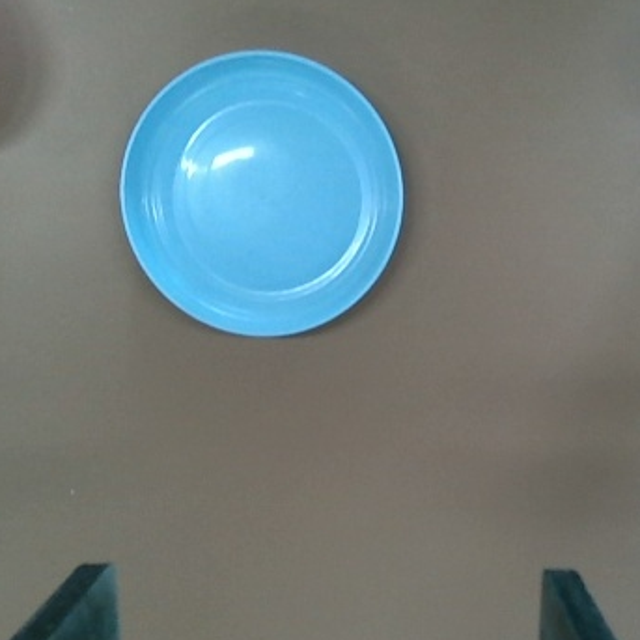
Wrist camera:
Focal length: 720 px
Query: Tell me the sideways distance I'd have to cover to line up with the blue plate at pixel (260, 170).
1. 7.5 cm left
2. 7.5 cm right
Result: 1
Query: Question for the scene: gripper goes 20 cm ahead in its facing direction — is the blue plate still beyond it?
1. No
2. Yes
Result: 2
Query: In the gripper frame, how far must I translate up or down so I'm aligned with the blue plate?
1. 12.8 cm down
2. 12.8 cm up
Result: 2
